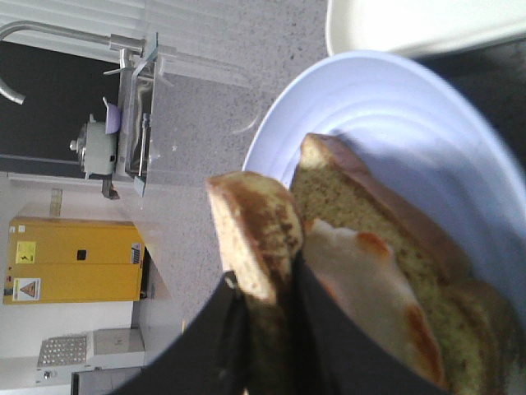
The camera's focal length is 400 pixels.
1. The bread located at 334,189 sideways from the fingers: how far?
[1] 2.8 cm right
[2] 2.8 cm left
[1] 2.8 cm right
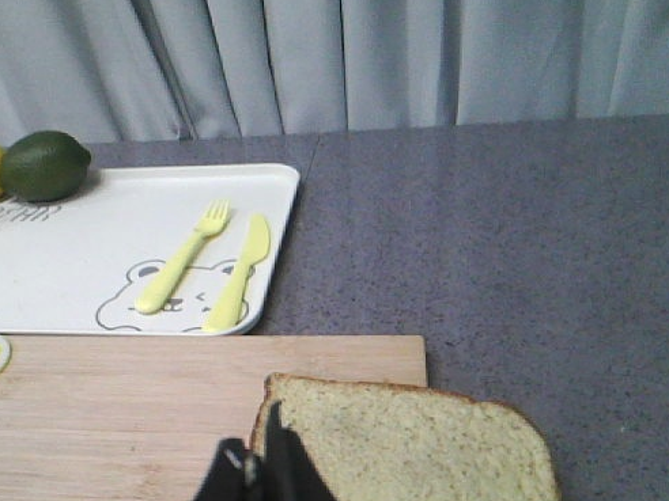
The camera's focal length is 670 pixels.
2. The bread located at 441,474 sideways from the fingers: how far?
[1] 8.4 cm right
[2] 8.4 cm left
[1] 8.4 cm right
